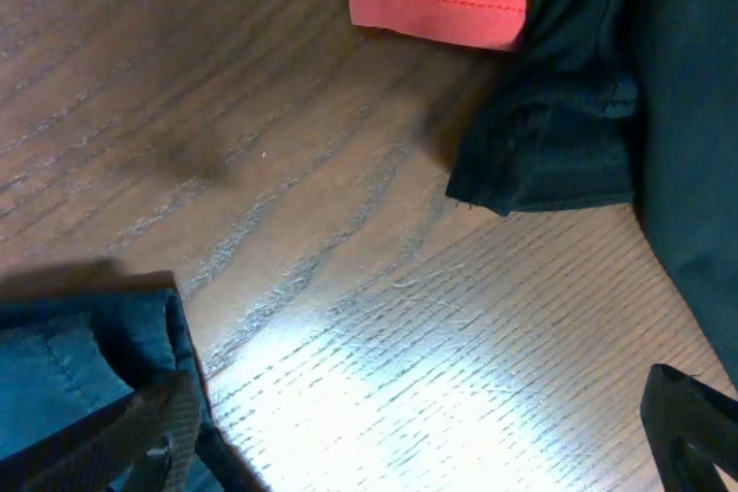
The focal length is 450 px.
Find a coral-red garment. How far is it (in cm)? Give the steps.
Location: (458, 17)
Edges: (352, 20), (524, 20)
Span in the image = 524 - 352 = 172 px
Actual span ≈ 5.4 cm
Depth = focal length · actual span / span in the image = 450 · 5.4 / 172 = 14.1 cm
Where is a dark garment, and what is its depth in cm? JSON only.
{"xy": [73, 350], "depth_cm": 14.4}
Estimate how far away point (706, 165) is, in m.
0.158
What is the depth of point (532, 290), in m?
0.179
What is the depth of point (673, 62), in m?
0.140
